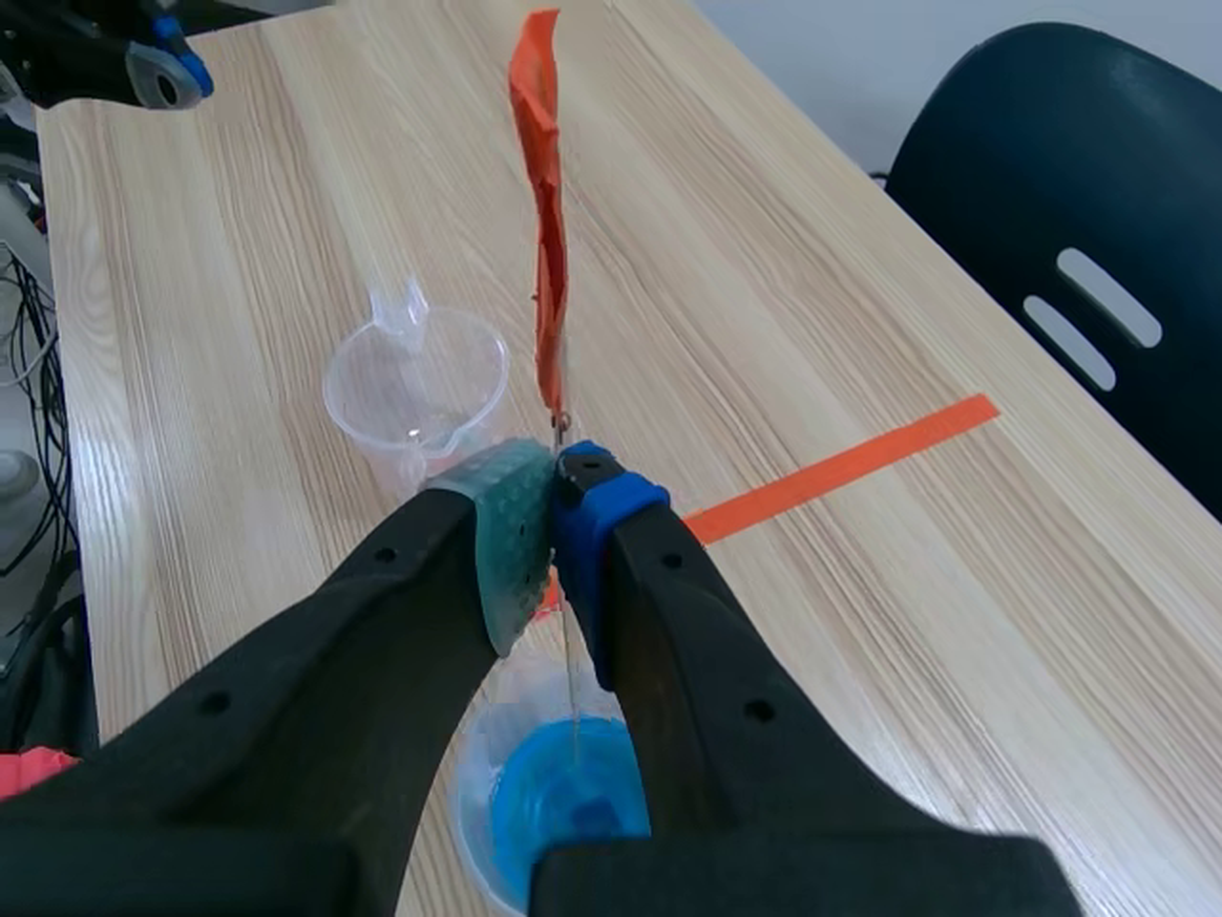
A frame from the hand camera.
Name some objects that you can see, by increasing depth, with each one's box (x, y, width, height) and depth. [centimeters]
1. clear plastic cup: [449, 646, 200, 269]; 33.1 cm
2. orange tape strip: [540, 395, 459, 220]; 43.7 cm
3. clear plastic cup: [323, 283, 185, 216]; 44.1 cm
4. dark blue plastic chair: [886, 23, 336, 495]; 60.1 cm

